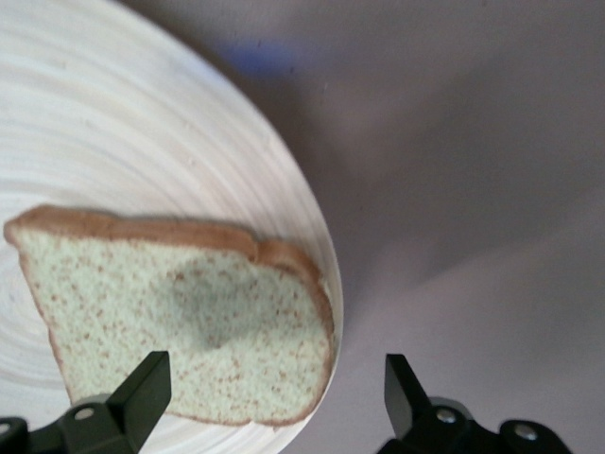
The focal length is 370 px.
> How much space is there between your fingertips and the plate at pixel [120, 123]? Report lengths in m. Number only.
0.121
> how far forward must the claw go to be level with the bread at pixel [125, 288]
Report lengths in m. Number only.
0.009
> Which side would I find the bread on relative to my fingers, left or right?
left
